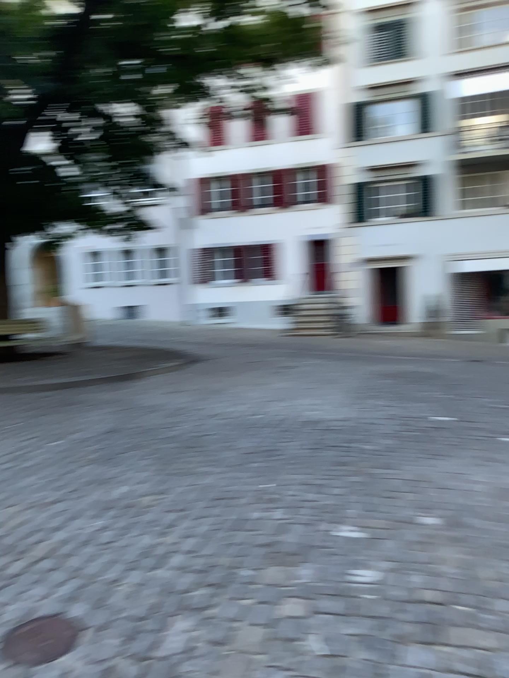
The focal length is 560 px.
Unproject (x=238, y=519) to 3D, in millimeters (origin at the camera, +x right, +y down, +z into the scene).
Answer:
(-85, 1076, 3217)

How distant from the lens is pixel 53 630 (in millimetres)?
2197

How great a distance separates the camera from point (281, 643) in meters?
2.10

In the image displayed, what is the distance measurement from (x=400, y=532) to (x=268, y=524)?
0.72m

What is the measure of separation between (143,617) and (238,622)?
39 centimetres

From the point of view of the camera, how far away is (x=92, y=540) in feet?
9.77

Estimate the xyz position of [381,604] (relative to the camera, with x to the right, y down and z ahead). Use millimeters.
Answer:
(534, 1133, 2334)

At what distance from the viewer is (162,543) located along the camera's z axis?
9.61 ft

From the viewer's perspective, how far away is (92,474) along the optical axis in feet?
13.4

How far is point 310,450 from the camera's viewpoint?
15.0 ft

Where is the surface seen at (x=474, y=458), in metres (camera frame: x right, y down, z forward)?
(1.71, 0.98, 4.34)

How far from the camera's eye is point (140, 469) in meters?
4.18

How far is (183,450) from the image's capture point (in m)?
4.66

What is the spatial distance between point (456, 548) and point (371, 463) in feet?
4.58

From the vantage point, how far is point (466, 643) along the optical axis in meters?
2.08
